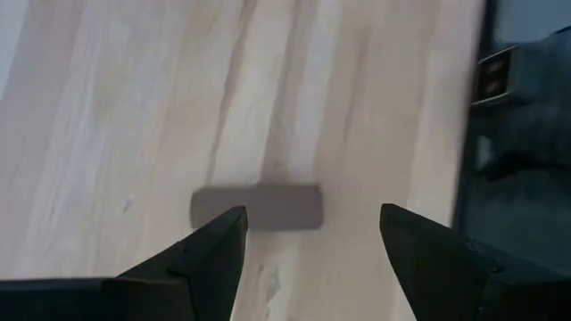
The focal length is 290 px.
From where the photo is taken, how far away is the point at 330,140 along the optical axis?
0.27 m

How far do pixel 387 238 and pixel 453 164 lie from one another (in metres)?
0.22

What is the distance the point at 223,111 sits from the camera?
26.0 centimetres

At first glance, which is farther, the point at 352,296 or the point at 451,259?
the point at 352,296

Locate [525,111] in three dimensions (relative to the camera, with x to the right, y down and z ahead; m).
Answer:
(0.195, -0.043, 0.234)

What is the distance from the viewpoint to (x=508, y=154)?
259 mm

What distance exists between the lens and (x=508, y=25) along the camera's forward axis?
0.29 m

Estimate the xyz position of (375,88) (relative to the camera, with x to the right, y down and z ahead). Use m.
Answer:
(0.083, -0.071, 0.274)

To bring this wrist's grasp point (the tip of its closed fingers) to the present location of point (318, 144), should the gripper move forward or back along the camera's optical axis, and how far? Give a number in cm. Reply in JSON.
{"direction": "forward", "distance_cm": 15.6}

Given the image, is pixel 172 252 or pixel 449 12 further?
pixel 449 12

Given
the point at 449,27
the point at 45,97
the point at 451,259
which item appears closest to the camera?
the point at 451,259

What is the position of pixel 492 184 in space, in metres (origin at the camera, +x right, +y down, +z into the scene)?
(0.197, 0.020, 0.277)

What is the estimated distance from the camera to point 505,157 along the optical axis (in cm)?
26.1

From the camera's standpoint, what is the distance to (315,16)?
27.3 centimetres

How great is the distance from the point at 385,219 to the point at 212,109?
0.20 m

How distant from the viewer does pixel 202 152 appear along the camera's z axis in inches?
10.10

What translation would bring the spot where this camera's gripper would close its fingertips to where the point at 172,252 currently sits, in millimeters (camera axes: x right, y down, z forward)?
(-37, 2, -41)

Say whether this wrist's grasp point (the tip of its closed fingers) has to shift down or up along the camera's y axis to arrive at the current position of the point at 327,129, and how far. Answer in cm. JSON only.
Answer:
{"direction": "up", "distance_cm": 5.0}

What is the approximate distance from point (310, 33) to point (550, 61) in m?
0.20

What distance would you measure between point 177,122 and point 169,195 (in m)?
0.07

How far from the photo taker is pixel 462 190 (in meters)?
0.28

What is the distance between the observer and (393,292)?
264mm

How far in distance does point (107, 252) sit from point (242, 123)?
16.0 centimetres

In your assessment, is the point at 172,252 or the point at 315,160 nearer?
the point at 172,252

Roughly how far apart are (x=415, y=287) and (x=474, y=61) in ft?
0.93

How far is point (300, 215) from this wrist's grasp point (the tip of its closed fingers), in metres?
0.15

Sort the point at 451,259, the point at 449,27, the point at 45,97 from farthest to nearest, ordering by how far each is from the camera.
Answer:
the point at 449,27 > the point at 45,97 > the point at 451,259
